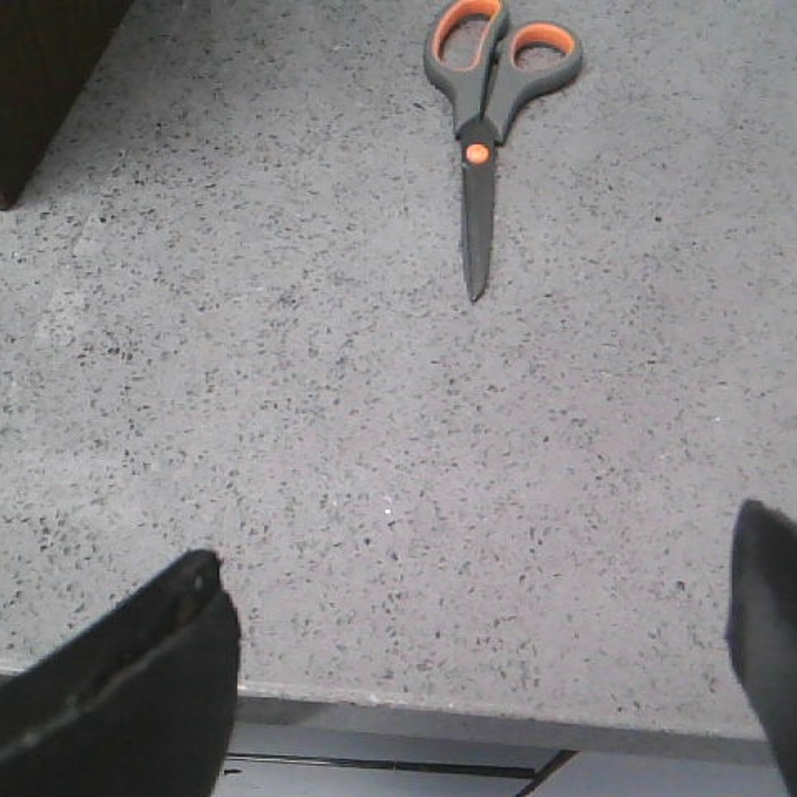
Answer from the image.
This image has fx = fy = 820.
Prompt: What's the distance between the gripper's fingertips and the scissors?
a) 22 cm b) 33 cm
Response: b

